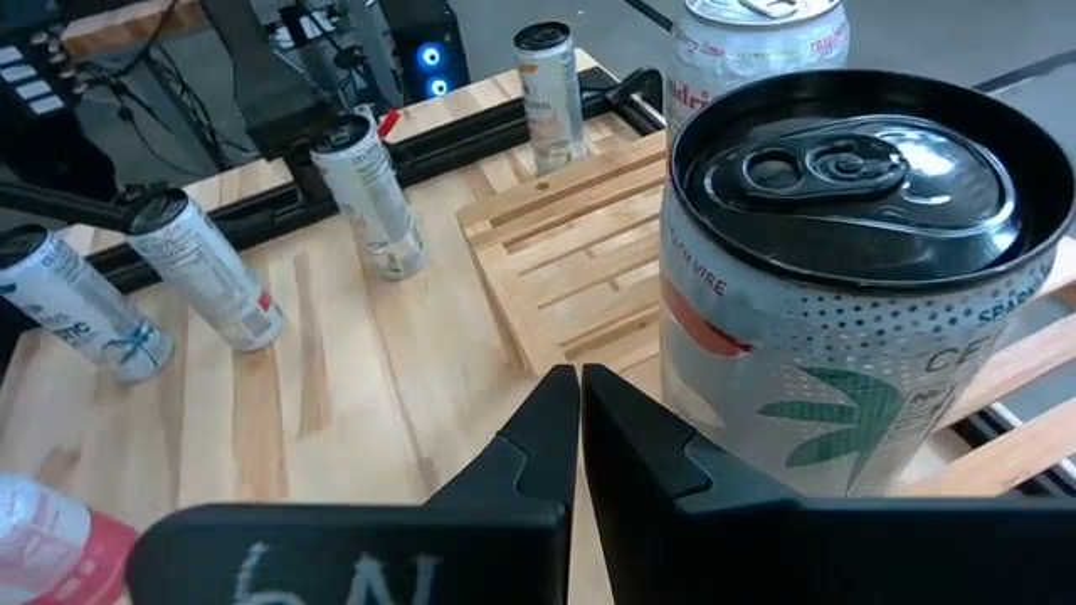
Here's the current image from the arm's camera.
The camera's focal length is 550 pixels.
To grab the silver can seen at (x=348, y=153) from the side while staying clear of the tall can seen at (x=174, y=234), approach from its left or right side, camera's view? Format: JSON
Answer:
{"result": "right"}
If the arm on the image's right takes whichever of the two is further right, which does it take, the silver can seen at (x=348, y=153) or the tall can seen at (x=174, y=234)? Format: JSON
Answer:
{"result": "the silver can"}
